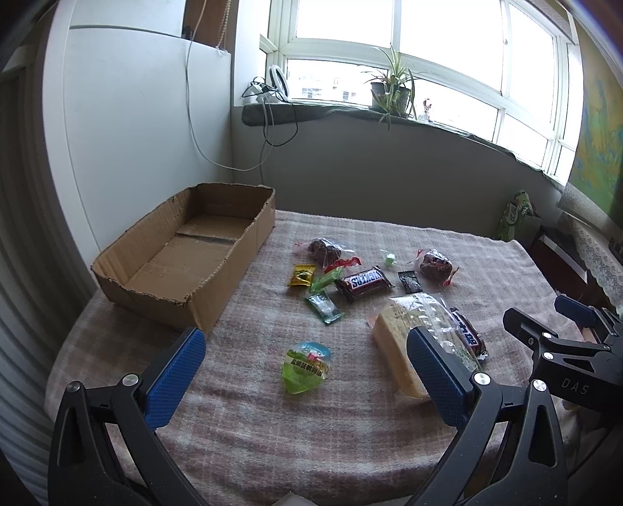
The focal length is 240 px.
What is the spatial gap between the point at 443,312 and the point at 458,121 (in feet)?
5.360

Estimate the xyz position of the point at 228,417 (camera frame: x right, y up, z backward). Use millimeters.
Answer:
(-65, -129, -158)

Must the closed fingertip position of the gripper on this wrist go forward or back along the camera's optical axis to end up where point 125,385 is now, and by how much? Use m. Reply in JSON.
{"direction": "back", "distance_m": 0.075}

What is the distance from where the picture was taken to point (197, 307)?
7.46 inches

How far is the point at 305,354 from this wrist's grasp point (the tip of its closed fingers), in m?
0.081

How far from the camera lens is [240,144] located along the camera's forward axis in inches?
28.69

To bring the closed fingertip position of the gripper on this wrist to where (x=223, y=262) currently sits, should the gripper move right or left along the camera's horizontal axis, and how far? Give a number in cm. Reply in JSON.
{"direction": "left", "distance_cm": 7.9}

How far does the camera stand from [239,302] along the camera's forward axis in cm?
26.3

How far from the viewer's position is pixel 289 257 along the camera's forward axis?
1.103 ft

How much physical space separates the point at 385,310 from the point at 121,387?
0.705ft

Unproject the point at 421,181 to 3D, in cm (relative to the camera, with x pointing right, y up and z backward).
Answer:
(40.1, 27.3, -74.4)

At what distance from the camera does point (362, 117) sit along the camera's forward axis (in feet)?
2.126

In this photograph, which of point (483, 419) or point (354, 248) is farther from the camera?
point (354, 248)

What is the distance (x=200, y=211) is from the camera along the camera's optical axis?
41.5 centimetres

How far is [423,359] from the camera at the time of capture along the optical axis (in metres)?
0.086

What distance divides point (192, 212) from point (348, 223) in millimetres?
285

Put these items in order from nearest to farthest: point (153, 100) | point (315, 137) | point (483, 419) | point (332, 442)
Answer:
1. point (483, 419)
2. point (332, 442)
3. point (153, 100)
4. point (315, 137)

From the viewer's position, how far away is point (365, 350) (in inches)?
8.69

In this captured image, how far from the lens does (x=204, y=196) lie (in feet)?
1.312

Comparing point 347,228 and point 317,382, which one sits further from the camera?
point 347,228

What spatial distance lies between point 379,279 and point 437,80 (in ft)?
5.148

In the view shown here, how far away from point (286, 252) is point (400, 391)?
239 mm

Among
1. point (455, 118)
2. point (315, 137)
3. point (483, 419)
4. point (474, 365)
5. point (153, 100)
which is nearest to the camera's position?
point (483, 419)

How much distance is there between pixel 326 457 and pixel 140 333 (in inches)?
8.76

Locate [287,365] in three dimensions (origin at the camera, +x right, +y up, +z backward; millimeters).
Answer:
(-17, -91, -191)

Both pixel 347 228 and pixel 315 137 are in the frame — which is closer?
pixel 347 228

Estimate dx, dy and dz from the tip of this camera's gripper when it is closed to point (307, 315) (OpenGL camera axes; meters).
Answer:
(0.001, -0.027, -0.125)
